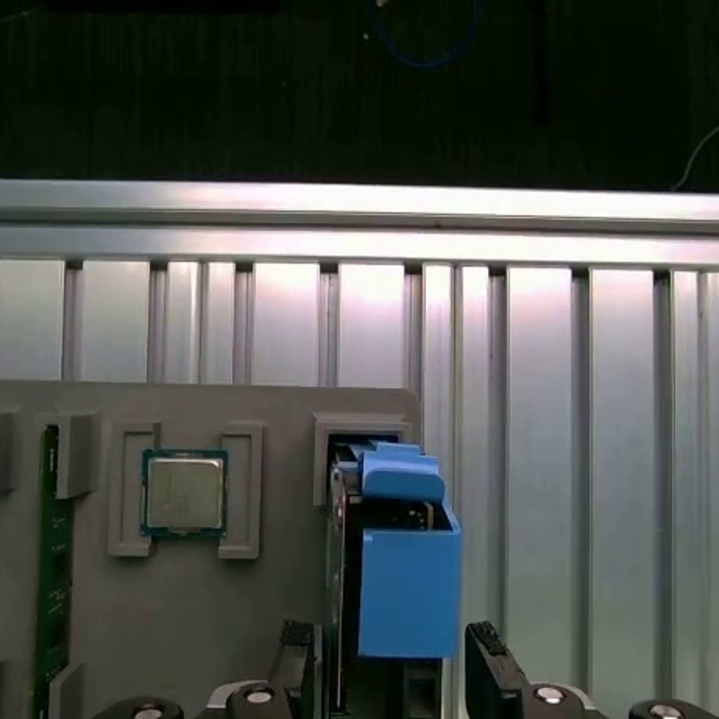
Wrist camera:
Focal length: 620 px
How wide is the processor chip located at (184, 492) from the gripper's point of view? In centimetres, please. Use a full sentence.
A gripper closing on the processor chip located at (184, 492) needs an opening of about 3 centimetres.
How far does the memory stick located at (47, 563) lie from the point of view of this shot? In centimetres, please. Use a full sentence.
Along the camera's viewing axis, the memory stick located at (47, 563) is 25 centimetres out.
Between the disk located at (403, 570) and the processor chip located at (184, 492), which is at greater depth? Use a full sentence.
In terms of distance to the camera, between the disk located at (403, 570) and the processor chip located at (184, 492) the larger belongs to the processor chip.
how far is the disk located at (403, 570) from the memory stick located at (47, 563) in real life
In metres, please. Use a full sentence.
The vector from the memory stick located at (47, 563) to the disk located at (403, 570) has a length of 0.19 metres.
